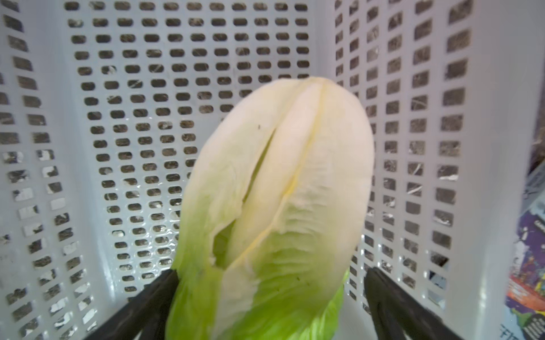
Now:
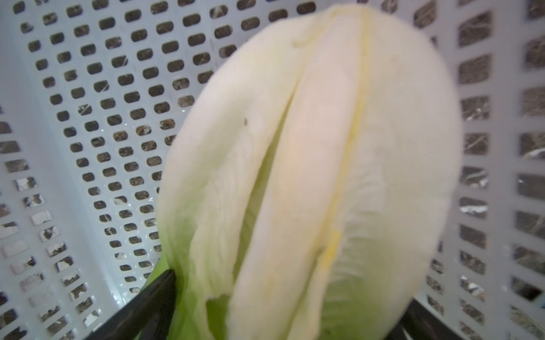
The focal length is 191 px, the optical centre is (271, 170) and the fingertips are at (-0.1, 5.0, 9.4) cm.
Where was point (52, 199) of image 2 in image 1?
[62, 173]
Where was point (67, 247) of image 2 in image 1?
[70, 219]
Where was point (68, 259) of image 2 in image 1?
[69, 230]
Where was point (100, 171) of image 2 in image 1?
[116, 154]
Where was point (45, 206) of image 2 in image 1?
[59, 179]
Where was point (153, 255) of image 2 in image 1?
[152, 235]
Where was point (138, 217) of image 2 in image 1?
[144, 198]
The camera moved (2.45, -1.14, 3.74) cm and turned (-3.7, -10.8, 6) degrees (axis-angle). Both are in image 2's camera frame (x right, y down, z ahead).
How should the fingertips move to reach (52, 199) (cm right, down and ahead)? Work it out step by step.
Same point in image 1: (62, 173)
Lens distortion: small
Corrected for the turn = (62, 173) rotated by (3.7, 10.8, -6) degrees = (129, 178)
Parallax in x = 129 − 52 = 77 px
Pixels from centre = 129 − 271 = -142 px
Depth = (focal length × move right − pixels from centre × move ahead) ÷ parallax = (191 × 2.45 − (-142) × 3.74) ÷ 77 = (467.95 − (-531.08)) ÷ 77 = 999.03 ÷ 77 = 13.0 cm
Right of the camera ≈ -14.9 cm
Down from the camera ≈ 1.8 cm
From the fingertips = (right, down, depth) − fingertips = (-14.9, 1.8, 13.0) − (-0.1, 5.0, 9.4) = (-14.8, -3.2, 3.6) cm
Between the fingers? no
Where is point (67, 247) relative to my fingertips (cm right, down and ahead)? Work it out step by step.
Same point in image 1: (70, 219)
Lens distortion: small
Corrected for the turn = (70, 219) rotated by (3.7, 10.8, -6) degrees = (140, 215)
Parallax in x = 140 − 67 = 73 px
Pixels from centre = 140 − 271 = -131 px
Depth = (focal length × move right − pixels from centre × move ahead) ÷ parallax = (191 × 2.45 − (-131) × 3.74) ÷ 73 = (467.95 − (-489.94)) ÷ 73 = 957.89 ÷ 73 = 13.1 cm
Right of the camera ≈ -14.0 cm
Down from the camera ≈ 4.9 cm
From the fingertips = (right, down, depth) − fingertips = (-14.0, 4.9, 13.1) − (-0.1, 5.0, 9.4) = (-13.9, -0.1, 3.7) cm
Between the fingers? no
